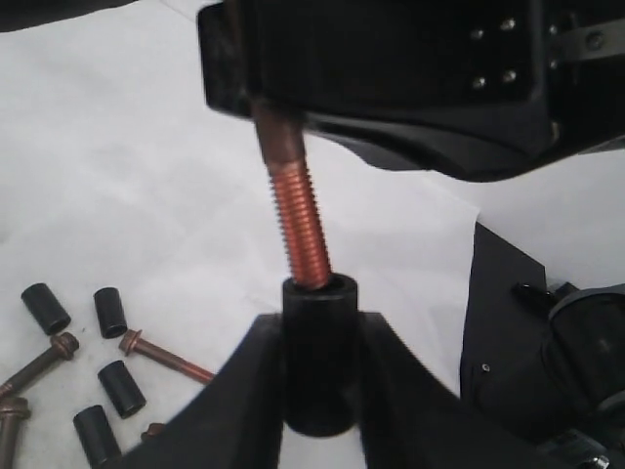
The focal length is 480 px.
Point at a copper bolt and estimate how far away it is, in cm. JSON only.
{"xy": [131, 344], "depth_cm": 33.6}
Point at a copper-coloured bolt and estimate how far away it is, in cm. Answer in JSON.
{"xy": [65, 344], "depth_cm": 31.3}
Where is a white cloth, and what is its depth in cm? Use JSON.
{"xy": [135, 190], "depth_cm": 44.4}
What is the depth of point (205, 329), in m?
0.385
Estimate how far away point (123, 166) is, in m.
0.456
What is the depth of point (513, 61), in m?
0.106
